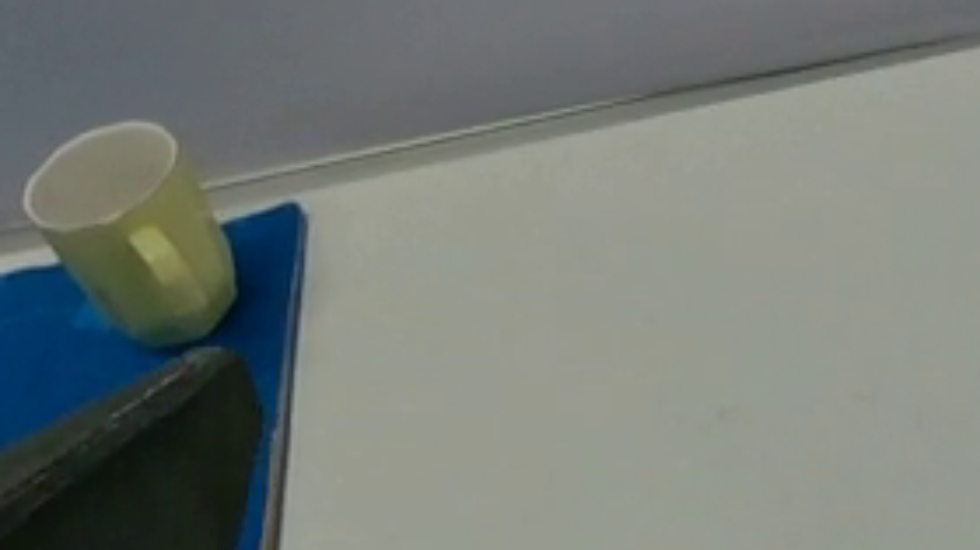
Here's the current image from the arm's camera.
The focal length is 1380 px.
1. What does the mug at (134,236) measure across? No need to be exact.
8 centimeters.
